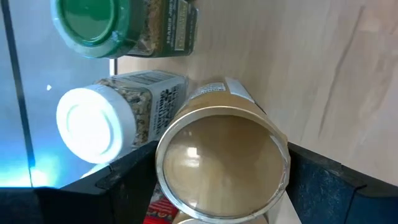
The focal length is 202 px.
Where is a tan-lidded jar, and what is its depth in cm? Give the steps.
Location: (221, 158)
Endpoints: (156, 150), (288, 150)
Apparent span = 288 - 156 = 132 px
True span ≈ 5.5 cm
Distance = focal length * true span / apparent span = 202 * 5.5 / 132 = 8.4 cm
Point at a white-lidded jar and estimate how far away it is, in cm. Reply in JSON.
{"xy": [90, 127], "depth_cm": 10.1}
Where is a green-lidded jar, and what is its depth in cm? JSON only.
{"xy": [87, 25], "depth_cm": 9.0}
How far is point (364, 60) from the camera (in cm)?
18.7
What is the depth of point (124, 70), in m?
0.206
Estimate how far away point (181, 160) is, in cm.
8.9
